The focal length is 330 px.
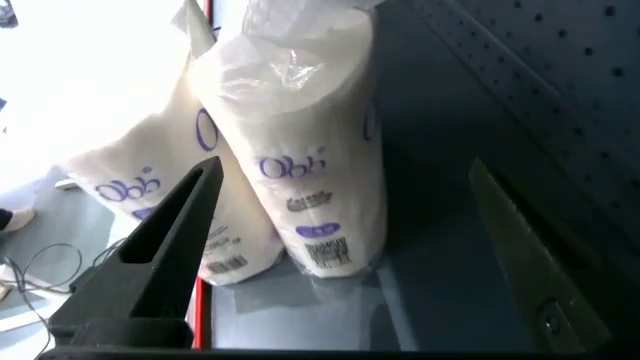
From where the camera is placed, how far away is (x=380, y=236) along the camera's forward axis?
0.745ft

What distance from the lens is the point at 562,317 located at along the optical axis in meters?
0.076

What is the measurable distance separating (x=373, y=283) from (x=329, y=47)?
172 mm

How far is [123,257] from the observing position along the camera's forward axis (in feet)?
0.272

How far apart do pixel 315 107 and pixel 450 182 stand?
0.638ft

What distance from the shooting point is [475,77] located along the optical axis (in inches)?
13.99

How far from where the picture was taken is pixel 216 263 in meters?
0.220

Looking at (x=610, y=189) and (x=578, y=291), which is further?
(x=610, y=189)

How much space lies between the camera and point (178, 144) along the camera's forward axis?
14.7 cm

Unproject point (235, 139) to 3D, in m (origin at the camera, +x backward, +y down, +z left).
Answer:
(-0.140, -0.017, 0.036)

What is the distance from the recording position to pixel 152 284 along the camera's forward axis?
0.076m

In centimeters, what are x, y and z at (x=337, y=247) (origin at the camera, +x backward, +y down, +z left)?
(-20.3, 4.2, -1.1)

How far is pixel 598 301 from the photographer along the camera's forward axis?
0.225ft

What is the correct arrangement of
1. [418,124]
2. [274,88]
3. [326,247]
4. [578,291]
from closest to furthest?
[578,291]
[274,88]
[326,247]
[418,124]

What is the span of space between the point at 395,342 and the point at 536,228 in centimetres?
15.8

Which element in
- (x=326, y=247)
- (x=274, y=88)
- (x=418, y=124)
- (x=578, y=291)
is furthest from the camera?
(x=418, y=124)

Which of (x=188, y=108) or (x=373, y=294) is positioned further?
(x=373, y=294)

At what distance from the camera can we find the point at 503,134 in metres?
0.301

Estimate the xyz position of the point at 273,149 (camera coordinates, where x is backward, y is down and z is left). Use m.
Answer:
(-0.137, -0.012, 0.019)

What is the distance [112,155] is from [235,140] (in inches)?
1.95

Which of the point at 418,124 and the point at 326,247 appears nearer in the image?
the point at 326,247

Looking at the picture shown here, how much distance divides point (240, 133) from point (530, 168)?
254 millimetres

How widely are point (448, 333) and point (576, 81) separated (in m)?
0.204
